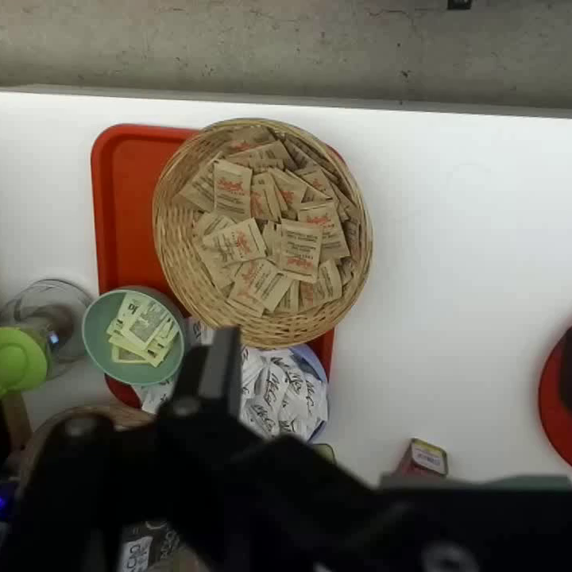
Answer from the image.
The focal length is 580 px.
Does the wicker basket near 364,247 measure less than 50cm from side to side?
Yes.
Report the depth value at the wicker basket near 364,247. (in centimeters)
55.7cm.
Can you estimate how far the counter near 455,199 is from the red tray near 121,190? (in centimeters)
37.3cm.
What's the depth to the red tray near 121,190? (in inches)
26.5in.
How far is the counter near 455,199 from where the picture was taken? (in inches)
23.7in.
